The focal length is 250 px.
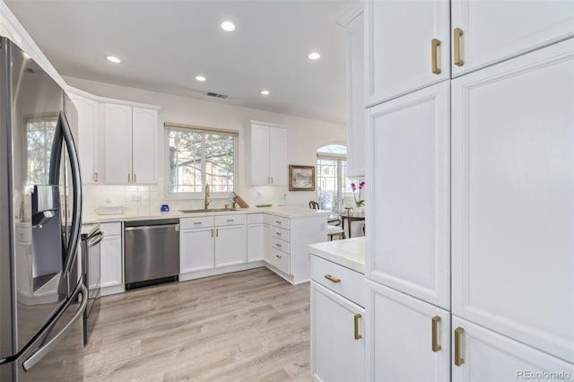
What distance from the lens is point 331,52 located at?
8.93 feet

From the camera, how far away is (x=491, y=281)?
2.58ft

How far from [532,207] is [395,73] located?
71cm

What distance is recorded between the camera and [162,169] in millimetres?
3889

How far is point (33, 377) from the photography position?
0.91 meters

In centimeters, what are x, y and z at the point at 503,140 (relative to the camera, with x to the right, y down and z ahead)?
(66, -15, 75)

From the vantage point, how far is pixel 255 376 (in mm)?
1710

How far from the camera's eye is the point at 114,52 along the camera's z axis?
268cm

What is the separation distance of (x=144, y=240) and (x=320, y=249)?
262 centimetres

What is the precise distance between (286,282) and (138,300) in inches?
71.1

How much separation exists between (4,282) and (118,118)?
3.07 metres

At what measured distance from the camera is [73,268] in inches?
48.7

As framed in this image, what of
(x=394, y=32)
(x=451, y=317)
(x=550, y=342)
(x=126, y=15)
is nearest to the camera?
(x=550, y=342)

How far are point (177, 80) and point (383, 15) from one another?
3.06 metres

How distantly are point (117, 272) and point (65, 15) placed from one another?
266 cm

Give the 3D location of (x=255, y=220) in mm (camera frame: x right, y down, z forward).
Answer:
(-514, 471, 3984)

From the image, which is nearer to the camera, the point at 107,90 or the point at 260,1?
the point at 260,1

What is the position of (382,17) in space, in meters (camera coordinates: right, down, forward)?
(0.44, -0.80, 1.13)

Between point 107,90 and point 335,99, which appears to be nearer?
point 107,90

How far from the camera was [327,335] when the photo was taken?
4.84ft

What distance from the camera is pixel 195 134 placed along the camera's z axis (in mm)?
4184

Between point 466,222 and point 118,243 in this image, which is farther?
point 118,243

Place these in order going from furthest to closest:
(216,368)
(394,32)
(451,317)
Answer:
1. (216,368)
2. (394,32)
3. (451,317)
